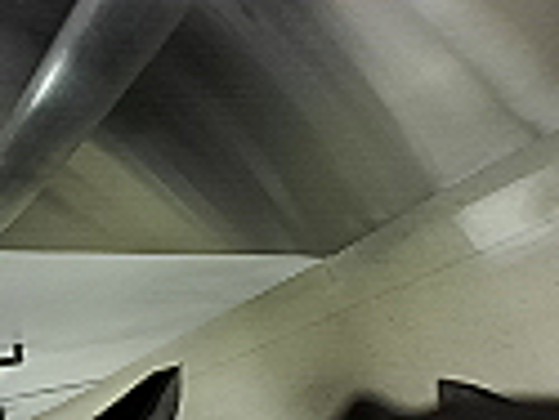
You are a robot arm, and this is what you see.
The distance between the lens and the handle @ [42, 122] is 17.7 cm.
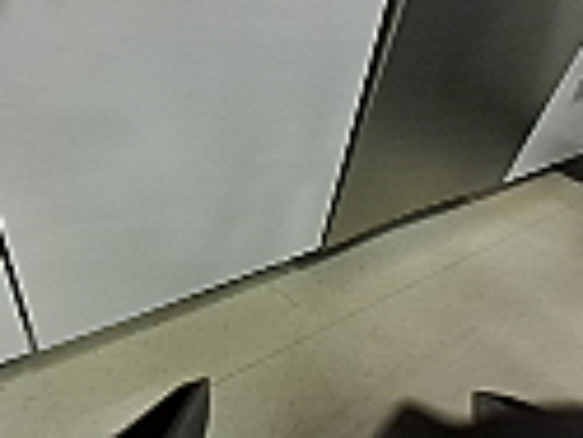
The distance between the lens and pixel [58, 114] is 39.7 cm.
